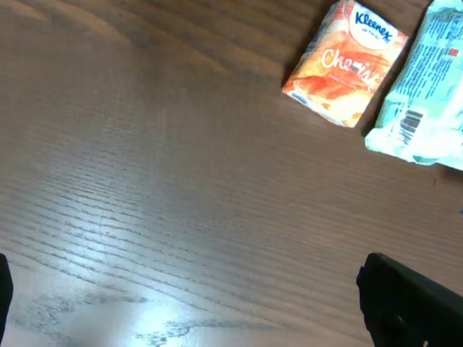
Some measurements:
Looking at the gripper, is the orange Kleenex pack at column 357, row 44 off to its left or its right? right
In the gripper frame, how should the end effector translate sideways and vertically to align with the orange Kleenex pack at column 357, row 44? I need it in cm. 11.6 cm right; 2.7 cm up
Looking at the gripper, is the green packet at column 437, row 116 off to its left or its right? right
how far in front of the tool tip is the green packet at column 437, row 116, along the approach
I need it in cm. 15.3 cm
